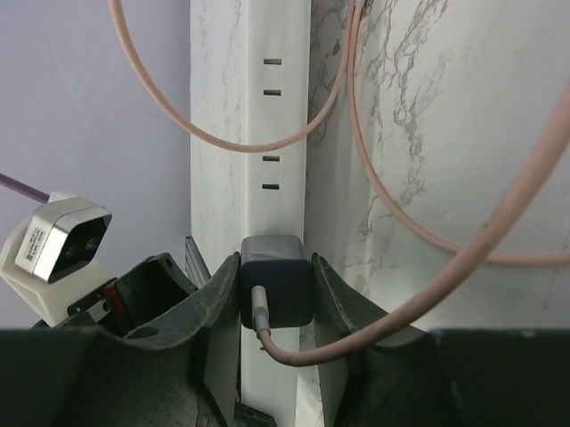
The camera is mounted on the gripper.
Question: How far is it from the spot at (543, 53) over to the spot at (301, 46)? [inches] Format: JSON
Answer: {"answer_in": 3.6}

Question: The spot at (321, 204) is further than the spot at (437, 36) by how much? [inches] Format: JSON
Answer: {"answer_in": 3.3}

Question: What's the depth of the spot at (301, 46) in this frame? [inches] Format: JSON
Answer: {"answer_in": 6.0}

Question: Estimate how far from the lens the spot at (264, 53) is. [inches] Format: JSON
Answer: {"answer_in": 6.0}

